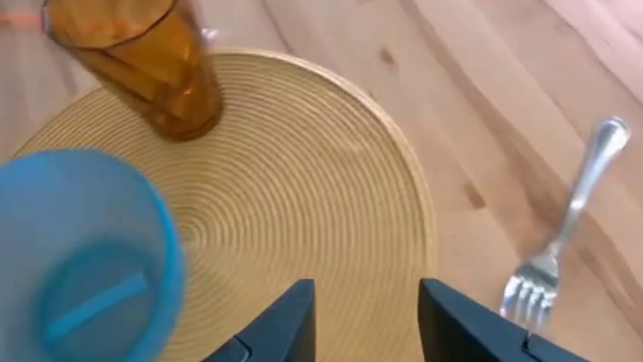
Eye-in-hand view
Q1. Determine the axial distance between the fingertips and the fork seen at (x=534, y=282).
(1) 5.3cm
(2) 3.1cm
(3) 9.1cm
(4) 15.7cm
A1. 4

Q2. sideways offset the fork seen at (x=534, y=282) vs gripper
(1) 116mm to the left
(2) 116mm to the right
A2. 2

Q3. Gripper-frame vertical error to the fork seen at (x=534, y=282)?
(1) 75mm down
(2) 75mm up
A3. 1

